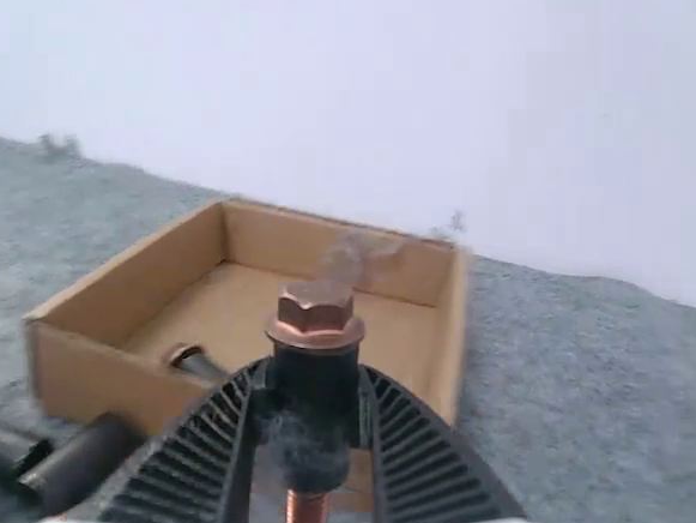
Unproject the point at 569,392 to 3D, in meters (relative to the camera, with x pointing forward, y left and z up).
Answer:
(0.283, -0.116, -0.068)

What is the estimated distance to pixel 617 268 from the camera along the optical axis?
441 mm

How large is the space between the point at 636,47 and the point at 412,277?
23.1 centimetres

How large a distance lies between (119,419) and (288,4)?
34.9 centimetres

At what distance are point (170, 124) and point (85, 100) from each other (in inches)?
3.57

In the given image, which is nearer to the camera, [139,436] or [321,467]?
[321,467]

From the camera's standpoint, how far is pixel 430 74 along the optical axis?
423mm

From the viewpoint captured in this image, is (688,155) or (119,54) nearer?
(688,155)

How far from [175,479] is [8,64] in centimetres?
57.7

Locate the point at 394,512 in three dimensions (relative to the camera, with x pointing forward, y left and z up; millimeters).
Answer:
(82, -7, -38)

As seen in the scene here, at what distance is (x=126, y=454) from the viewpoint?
0.199 metres

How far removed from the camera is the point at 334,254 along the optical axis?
1.143 ft

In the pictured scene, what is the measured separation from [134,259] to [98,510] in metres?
0.211

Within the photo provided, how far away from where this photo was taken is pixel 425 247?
13.07 inches

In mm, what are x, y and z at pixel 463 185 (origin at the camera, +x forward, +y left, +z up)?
(450, -96, 63)

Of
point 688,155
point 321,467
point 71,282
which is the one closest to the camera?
point 321,467

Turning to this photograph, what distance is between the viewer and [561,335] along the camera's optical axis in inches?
13.35

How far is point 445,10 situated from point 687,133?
19.9 cm

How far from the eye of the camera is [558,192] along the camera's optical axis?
1.418 ft

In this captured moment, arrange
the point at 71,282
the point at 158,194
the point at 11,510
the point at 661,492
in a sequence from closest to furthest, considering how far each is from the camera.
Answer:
the point at 11,510, the point at 661,492, the point at 71,282, the point at 158,194

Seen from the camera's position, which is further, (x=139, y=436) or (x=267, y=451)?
(x=139, y=436)

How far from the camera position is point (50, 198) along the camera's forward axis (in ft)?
1.424

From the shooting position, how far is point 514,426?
0.253 metres
